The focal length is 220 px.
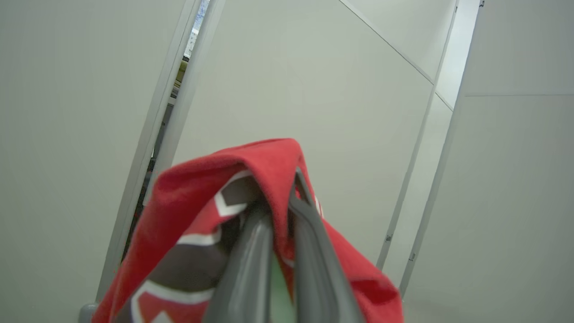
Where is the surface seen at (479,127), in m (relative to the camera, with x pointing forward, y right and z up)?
(0.883, 0.810, 0.138)

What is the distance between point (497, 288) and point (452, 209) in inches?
12.30

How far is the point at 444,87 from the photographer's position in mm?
1097

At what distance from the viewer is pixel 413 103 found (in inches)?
39.85

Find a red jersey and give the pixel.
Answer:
(202, 188)

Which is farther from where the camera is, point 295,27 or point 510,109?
point 510,109

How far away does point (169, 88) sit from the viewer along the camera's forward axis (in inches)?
19.60

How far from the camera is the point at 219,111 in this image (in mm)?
560

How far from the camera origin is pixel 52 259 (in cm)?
42.8

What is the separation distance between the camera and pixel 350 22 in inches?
28.33

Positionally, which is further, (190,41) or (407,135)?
(407,135)

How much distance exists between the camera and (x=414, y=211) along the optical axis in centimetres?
107.8

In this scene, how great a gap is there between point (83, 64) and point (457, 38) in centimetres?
150.4

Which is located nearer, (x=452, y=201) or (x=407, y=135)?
(x=452, y=201)

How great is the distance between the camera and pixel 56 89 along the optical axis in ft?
1.28

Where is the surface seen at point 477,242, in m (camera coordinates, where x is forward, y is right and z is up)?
(0.820, 0.750, -0.321)

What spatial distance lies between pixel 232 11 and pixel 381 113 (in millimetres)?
667

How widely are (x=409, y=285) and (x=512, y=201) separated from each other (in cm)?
55.6
